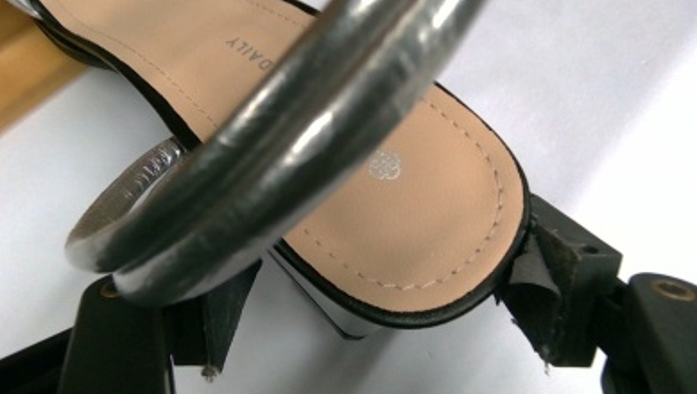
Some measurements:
Prompt: From where the camera is, is the spot at pixel [377, 258] the more distant one compared to the spot at pixel [547, 110]?
A. Yes
B. No
Response: B

Prompt: Going by depth from the camera, is the spot at pixel [303, 291] the nearer one relative to the spot at pixel [430, 305]?
A. Yes
B. No
Response: B

Prompt: How far into the scene is the spot at pixel [481, 67], counting from the camera?
A. 16.2 cm
B. 46.0 cm
C. 27.3 cm
Response: A

Prompt: Estimate depth: the spot at pixel [581, 217].
A. 7.1 cm
B. 14.5 cm
Response: B

Prompt: What's the z-distance of the spot at pixel [631, 221] from the camera?
A. 9.5 cm
B. 14.5 cm
Response: B

